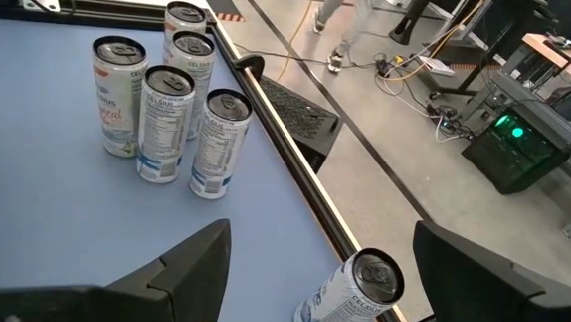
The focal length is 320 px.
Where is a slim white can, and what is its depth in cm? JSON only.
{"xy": [191, 57], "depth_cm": 40.8}
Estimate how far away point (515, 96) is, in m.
2.434
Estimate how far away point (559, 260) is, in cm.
211.3
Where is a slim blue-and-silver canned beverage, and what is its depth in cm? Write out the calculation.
Position in the image: (361, 291)
Edges: (327, 280), (366, 321)
Size in the image = √((366 - 327)² + (321 - 280)²) = 57 px
True size ≈ 5.2 cm
Distance = focal length × true size / size in the image = 320 × 5.2 / 57 = 29.2 cm
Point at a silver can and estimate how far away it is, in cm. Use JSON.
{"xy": [120, 62], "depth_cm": 35.2}
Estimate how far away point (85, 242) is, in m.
0.367
